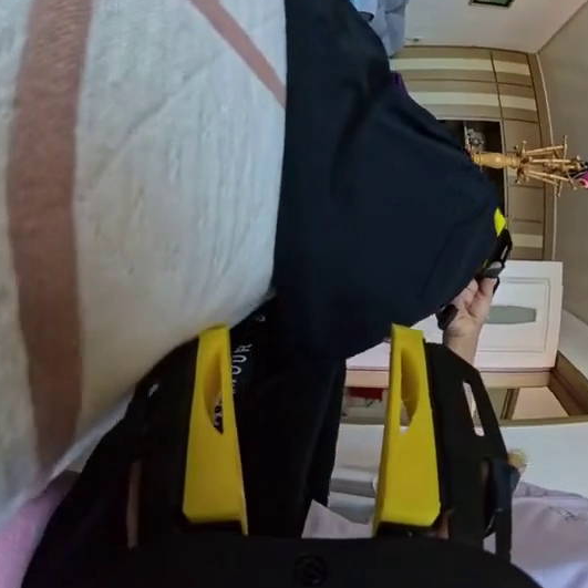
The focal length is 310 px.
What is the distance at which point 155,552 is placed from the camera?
4.2cm

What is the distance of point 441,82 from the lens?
3.830 metres

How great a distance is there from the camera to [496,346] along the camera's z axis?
8.907 feet

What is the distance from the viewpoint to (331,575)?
39 mm

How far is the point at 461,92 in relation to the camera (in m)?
3.767

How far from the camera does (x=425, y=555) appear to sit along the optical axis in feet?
0.135
